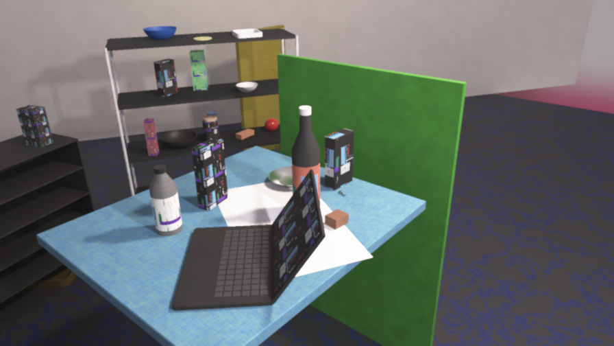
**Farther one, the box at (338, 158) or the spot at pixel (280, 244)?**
The box at (338, 158)

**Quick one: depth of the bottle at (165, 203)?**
Roughly 117.2 cm

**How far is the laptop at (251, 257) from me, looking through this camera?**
Roughly 109.9 cm

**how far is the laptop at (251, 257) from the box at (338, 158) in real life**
Roughly 44.5 cm

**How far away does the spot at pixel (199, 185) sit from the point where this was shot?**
Roughly 130.6 cm

